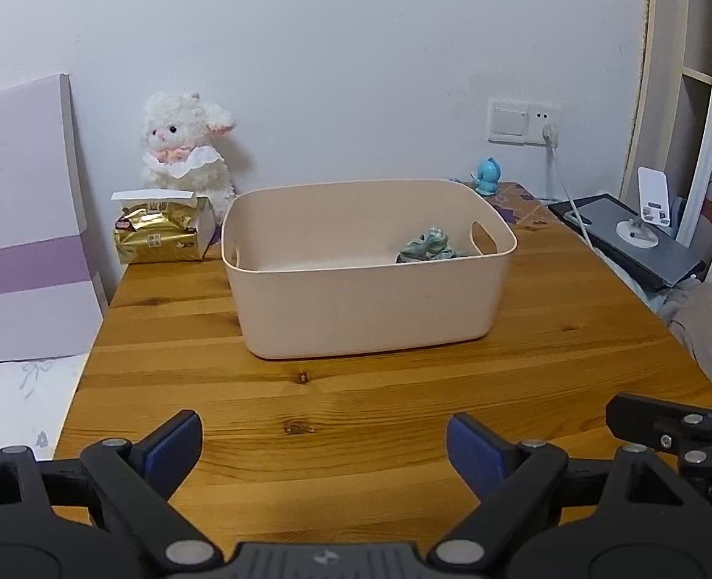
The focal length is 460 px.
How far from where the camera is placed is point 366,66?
2.470 ft

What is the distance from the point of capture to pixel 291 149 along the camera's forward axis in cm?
81.3

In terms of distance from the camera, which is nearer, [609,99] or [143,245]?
[143,245]

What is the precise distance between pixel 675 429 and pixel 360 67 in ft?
2.509

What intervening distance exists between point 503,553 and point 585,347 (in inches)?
19.62

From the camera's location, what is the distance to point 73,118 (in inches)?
26.91

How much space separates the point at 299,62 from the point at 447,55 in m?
0.270

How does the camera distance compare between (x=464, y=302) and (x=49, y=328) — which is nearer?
(x=464, y=302)

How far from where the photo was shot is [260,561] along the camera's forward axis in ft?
0.182

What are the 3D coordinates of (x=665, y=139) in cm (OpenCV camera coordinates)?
(75.7, -36.7, 89.2)

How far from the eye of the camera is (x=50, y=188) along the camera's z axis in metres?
0.663

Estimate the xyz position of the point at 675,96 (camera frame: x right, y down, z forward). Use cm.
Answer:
(75.8, -45.6, 82.1)

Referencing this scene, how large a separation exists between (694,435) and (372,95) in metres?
0.777

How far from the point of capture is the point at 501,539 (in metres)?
0.062

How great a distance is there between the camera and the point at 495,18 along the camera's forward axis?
28.78 inches

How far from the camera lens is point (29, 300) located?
0.732m

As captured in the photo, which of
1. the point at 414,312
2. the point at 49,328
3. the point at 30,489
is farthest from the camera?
the point at 49,328

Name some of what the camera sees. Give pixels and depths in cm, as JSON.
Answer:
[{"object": "gold foil packet", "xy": [159, 229], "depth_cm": 61.7}, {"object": "varnished pine table", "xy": [387, 412], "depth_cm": 41.6}]
